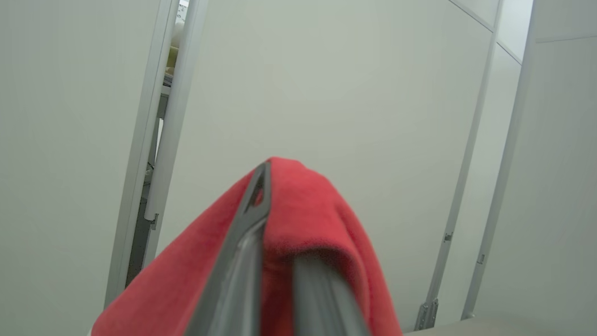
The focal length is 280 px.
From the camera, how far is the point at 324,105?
0.689 metres

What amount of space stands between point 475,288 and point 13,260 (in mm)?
1247

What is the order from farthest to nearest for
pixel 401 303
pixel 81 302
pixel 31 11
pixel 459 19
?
pixel 401 303 > pixel 459 19 > pixel 81 302 > pixel 31 11

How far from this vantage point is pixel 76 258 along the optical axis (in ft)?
1.533

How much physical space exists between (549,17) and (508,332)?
945 millimetres

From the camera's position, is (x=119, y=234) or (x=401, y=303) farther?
(x=401, y=303)

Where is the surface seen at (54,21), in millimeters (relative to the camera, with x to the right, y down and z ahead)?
(-377, -227, 383)

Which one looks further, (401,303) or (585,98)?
(401,303)

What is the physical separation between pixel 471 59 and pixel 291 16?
0.737 metres

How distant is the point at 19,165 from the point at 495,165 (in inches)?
50.76

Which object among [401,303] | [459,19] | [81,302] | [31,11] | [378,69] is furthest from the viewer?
[401,303]

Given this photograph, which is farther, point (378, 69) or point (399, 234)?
point (399, 234)

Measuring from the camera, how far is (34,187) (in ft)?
1.352

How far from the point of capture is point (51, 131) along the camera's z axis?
411 mm

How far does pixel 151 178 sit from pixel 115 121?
0.405 ft

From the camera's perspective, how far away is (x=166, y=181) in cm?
53.1

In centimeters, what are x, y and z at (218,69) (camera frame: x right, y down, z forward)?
(-15.8, -19.6, 53.5)

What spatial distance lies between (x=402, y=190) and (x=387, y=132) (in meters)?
0.217

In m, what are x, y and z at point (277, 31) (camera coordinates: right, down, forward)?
(-0.045, -0.290, 0.575)

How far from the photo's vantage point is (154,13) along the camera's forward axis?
0.455m

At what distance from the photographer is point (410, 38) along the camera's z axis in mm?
792

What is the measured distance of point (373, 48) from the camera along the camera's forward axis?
2.384ft

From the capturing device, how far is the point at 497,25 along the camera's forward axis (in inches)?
37.18
